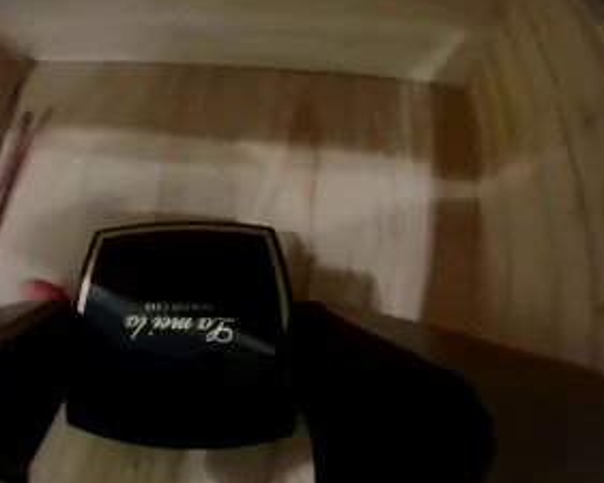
Looking at this photo, what's the depth of the surface at (56, 207), in centimeters? Tell me briefly.
12.6 centimetres from the camera.

Looking at this photo, what's the depth of the surface at (63, 256), in centimeters? Tell me briefly.
12.2 centimetres from the camera.

Looking at this photo, what's the depth of the surface at (121, 187), in centimeters? Tell me briefly.
13.1 centimetres from the camera.

